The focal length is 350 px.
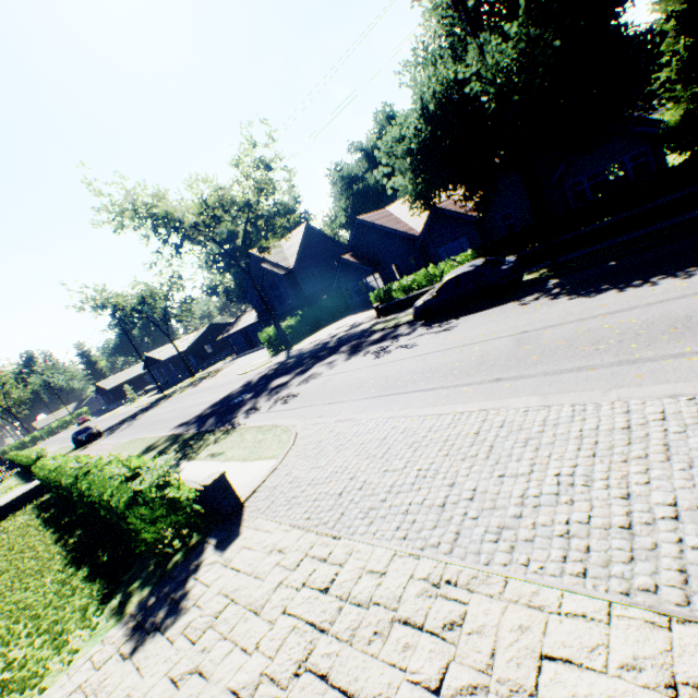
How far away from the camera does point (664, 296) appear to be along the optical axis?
7.79 m

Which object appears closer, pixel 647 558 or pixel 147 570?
pixel 647 558

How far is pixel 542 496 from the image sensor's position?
4.33 meters

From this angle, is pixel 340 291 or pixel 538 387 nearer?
pixel 538 387

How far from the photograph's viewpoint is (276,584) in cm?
511

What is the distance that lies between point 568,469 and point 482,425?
185 cm

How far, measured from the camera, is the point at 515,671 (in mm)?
2914

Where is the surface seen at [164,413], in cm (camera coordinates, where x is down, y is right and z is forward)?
(544, -1549, 2925)

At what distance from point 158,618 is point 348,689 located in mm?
3913

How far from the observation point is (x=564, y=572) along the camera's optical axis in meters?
3.45

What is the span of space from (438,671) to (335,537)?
2515 mm

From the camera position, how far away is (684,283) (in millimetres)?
7953

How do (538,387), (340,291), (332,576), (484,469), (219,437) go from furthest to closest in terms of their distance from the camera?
(340,291) → (219,437) → (538,387) → (484,469) → (332,576)

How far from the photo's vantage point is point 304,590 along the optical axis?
4.75 meters

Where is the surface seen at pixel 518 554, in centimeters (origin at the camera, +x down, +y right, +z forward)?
(225, 186, 382)

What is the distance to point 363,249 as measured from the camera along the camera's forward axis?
33250 millimetres

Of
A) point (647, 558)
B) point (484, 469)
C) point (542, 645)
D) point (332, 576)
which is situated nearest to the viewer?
point (542, 645)

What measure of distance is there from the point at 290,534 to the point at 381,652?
112 inches

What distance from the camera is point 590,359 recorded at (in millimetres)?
6773

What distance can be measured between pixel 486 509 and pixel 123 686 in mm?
5374

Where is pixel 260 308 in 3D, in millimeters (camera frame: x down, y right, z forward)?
(-5435, -11811, 46375)

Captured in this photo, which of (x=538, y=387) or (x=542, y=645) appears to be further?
(x=538, y=387)

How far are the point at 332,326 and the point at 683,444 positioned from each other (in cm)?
2856
